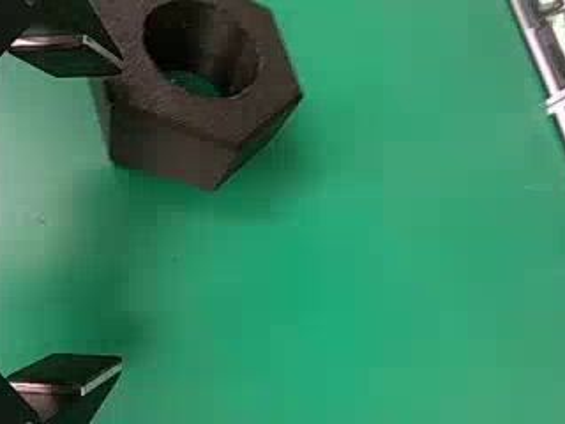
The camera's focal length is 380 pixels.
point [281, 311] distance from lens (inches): 7.9
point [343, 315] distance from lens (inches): 8.4
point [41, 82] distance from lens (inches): 7.6
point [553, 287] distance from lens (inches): 11.4
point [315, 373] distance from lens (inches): 7.7
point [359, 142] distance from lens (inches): 10.2
